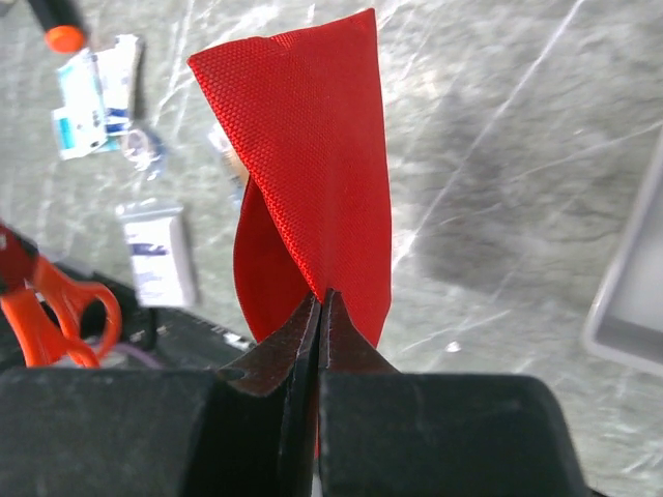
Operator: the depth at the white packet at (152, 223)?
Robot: 42.2 centimeters
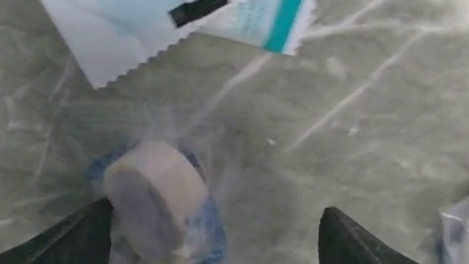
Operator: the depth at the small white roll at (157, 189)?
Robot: 13.6 centimeters
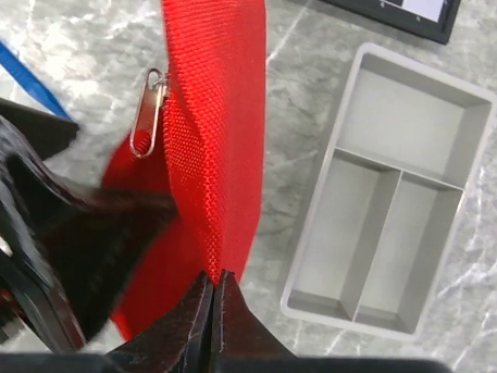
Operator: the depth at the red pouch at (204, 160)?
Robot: 12.8 centimeters
